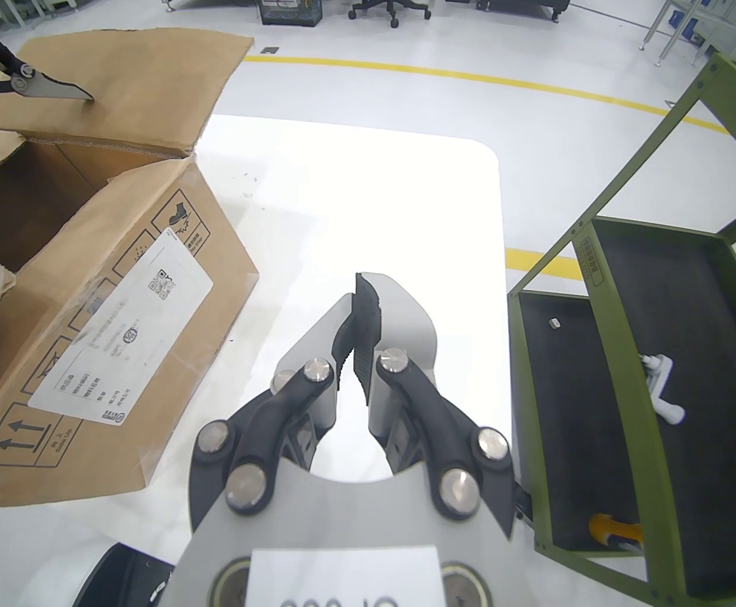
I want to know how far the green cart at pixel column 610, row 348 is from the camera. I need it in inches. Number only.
19.4

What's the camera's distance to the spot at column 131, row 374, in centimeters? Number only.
19.0

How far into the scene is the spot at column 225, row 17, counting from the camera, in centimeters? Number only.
213.0

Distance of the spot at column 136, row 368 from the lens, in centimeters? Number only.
19.4

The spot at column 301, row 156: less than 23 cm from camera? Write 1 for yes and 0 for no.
0

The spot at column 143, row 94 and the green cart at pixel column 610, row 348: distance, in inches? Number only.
28.3

